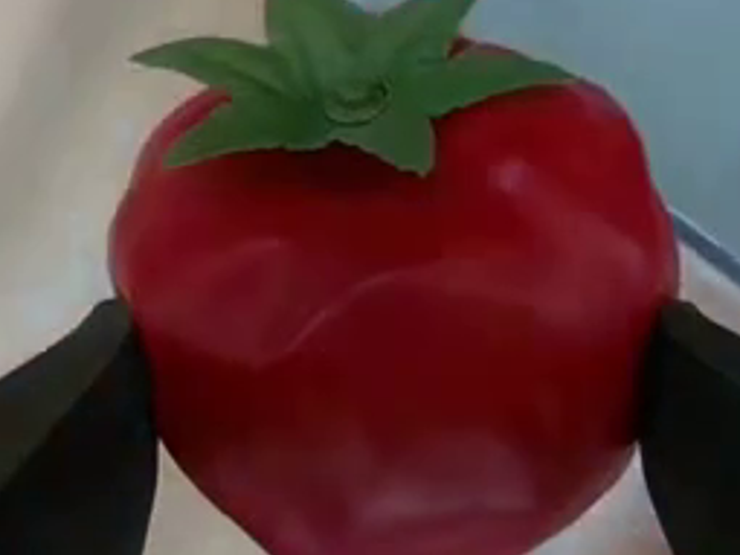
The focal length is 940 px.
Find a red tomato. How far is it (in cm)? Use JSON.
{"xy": [387, 338], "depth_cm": 8.9}
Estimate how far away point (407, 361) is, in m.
0.09
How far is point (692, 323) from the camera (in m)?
0.10
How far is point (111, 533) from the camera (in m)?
0.09
